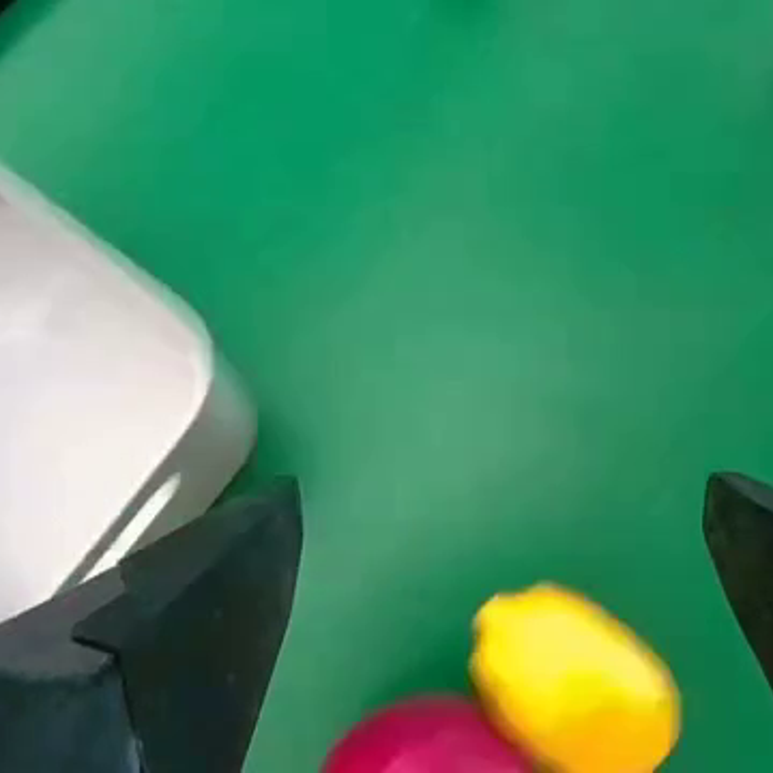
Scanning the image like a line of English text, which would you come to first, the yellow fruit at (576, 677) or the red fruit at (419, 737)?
The red fruit
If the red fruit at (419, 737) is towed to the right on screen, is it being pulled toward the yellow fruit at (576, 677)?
Yes
